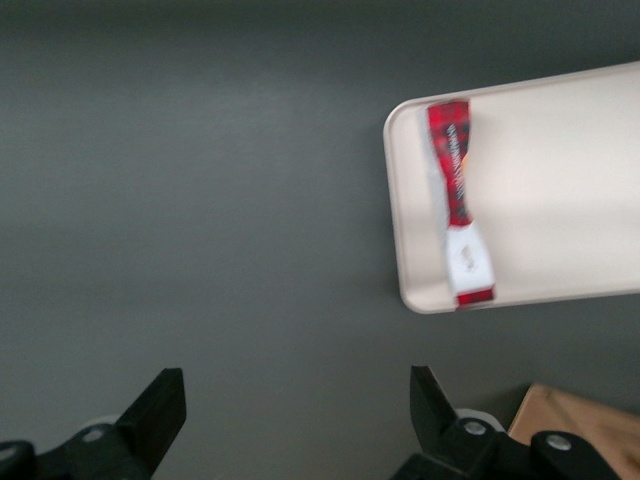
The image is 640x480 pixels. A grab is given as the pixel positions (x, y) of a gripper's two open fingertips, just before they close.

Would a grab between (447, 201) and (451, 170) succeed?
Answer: No

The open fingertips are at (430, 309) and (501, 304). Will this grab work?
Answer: No

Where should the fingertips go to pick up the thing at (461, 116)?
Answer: [[432, 205], [471, 199]]

